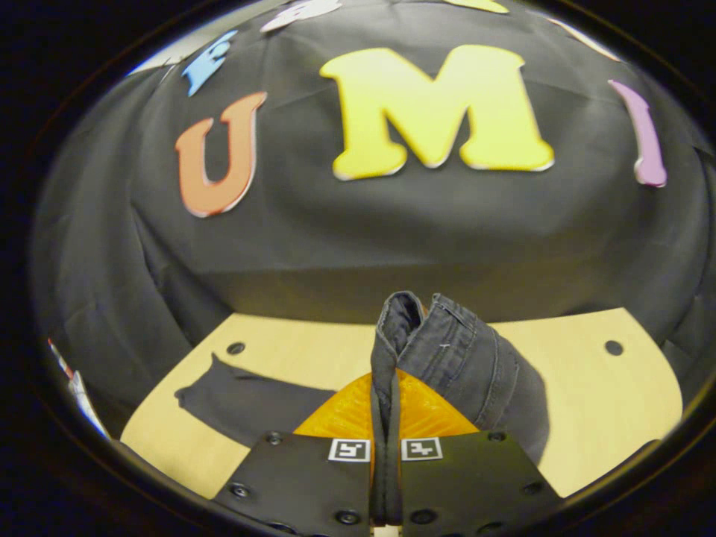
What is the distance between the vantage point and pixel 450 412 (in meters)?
0.082

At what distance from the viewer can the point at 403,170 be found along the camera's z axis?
32.8 centimetres

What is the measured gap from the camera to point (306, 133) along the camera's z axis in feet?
1.118

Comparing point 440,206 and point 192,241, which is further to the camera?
point 192,241

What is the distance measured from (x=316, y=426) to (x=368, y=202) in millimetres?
348

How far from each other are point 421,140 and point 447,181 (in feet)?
0.270

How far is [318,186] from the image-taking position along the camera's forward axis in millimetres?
376

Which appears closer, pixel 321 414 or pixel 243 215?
pixel 321 414

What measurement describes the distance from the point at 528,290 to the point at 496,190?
9.17 inches

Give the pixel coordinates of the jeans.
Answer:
[456,358]

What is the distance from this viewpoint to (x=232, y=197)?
1.412ft

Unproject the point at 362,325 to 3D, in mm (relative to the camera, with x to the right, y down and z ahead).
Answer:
(8, 149, 536)

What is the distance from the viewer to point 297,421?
0.925 ft

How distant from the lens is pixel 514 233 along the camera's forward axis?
0.314 metres

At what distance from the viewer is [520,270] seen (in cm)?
35.1

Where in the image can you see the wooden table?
(576, 403)

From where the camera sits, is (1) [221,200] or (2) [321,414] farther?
(1) [221,200]

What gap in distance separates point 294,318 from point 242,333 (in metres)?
0.159

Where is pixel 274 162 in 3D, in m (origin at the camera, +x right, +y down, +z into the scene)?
(-0.159, -0.218, 0.379)
